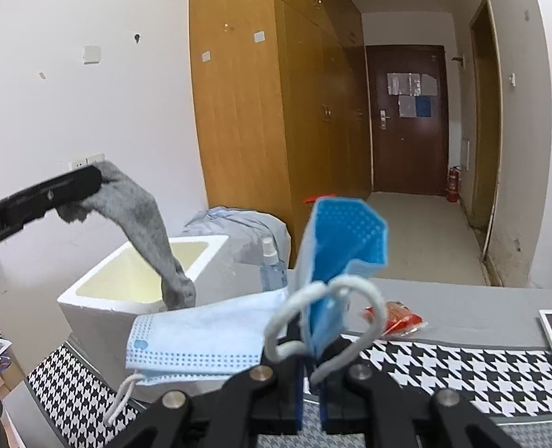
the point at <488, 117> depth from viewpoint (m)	1.884
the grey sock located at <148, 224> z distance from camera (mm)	183
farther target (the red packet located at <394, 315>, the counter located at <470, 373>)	red packet
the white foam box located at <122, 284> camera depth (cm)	36.1
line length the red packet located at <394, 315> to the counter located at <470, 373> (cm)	14.2
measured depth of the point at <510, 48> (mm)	966
